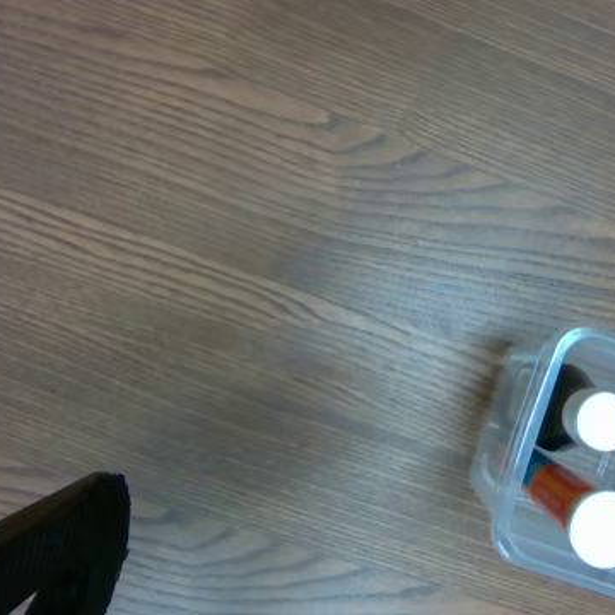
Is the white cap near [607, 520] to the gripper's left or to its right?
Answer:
right
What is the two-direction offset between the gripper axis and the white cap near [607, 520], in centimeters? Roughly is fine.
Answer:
right by 10, then down by 12
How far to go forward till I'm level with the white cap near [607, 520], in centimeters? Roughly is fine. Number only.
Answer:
11
